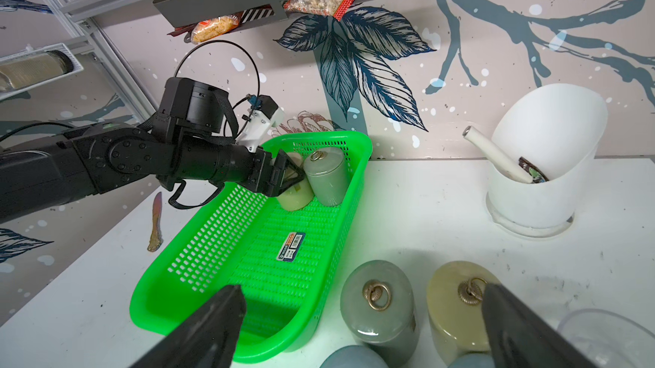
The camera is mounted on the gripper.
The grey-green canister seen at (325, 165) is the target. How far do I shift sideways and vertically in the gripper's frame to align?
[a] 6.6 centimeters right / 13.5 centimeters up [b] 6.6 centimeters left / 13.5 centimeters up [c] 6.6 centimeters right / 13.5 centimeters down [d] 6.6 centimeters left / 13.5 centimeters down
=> [d] 6.6 centimeters left / 13.5 centimeters down
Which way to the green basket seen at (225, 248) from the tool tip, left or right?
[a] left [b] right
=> [a] left
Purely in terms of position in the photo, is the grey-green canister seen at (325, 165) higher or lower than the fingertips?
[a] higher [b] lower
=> [a] higher
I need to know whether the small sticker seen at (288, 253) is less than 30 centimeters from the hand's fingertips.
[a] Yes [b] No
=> [b] No
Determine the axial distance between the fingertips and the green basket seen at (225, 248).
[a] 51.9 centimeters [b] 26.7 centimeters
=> [b] 26.7 centimeters
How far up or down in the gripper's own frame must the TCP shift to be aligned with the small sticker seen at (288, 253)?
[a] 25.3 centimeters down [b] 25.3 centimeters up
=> [a] 25.3 centimeters down
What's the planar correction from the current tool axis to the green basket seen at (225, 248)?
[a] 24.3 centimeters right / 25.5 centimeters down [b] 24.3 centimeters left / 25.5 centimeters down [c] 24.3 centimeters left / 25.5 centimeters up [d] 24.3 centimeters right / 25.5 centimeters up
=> [b] 24.3 centimeters left / 25.5 centimeters down
